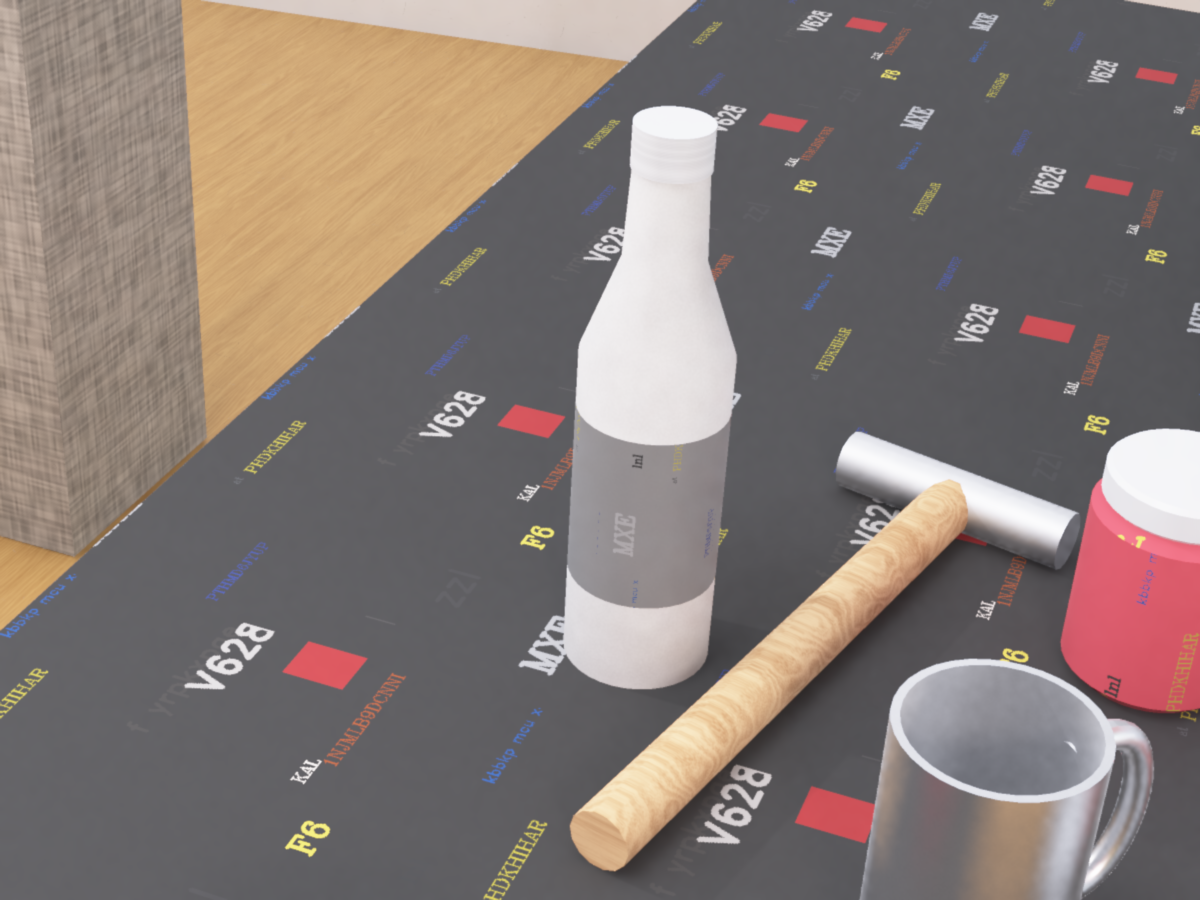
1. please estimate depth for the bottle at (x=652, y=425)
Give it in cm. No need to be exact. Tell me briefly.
Roughly 75 cm from the viewpoint.
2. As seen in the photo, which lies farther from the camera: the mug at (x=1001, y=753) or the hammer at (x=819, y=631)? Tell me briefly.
Farther: the hammer
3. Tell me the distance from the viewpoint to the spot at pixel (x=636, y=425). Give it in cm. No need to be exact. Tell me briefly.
75 cm or so.
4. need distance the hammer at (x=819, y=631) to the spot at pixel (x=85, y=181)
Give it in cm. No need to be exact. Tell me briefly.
118 cm
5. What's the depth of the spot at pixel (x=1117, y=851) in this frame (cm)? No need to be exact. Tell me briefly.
68 cm, roughly.
